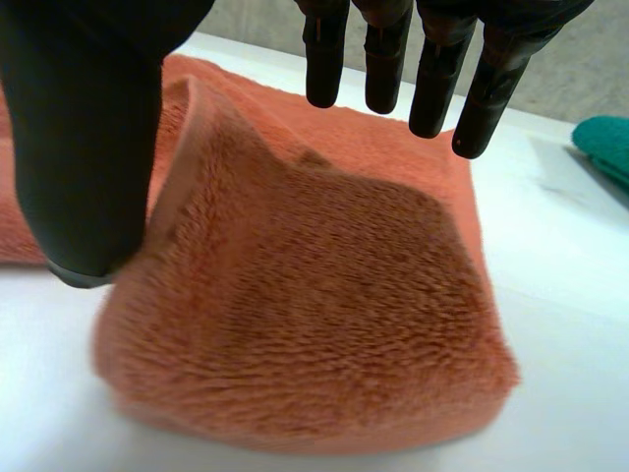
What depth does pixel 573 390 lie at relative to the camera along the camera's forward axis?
129mm

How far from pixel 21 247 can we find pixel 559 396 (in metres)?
0.188

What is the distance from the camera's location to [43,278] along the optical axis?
4.93 inches

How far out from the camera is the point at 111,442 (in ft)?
0.299

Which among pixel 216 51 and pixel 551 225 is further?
pixel 216 51

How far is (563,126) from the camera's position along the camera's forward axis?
0.569 meters

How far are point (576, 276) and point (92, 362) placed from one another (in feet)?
0.705

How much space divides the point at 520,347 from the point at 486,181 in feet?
0.563

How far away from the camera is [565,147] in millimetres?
425

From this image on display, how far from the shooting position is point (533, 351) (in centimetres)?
14.2

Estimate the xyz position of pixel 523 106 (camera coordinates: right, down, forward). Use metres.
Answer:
(0.343, -0.204, 0.620)

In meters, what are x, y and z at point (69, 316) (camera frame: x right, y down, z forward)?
(-0.073, 0.025, 0.115)

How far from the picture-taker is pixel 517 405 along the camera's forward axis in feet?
0.396

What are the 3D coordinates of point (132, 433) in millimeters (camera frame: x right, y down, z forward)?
(-44, 49, 93)

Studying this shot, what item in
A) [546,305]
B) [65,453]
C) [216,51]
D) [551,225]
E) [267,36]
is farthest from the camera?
[267,36]

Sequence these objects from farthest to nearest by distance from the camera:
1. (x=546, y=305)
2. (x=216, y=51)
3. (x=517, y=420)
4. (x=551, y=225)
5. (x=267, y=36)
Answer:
1. (x=267, y=36)
2. (x=216, y=51)
3. (x=551, y=225)
4. (x=546, y=305)
5. (x=517, y=420)

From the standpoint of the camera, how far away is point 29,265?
12.8 centimetres

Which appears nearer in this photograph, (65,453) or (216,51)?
(65,453)

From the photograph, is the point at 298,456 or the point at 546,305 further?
the point at 546,305

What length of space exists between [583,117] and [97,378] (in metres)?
0.740

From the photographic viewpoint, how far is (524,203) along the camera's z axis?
0.866 ft

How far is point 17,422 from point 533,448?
13.4cm

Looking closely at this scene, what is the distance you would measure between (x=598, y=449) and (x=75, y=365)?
0.151 metres
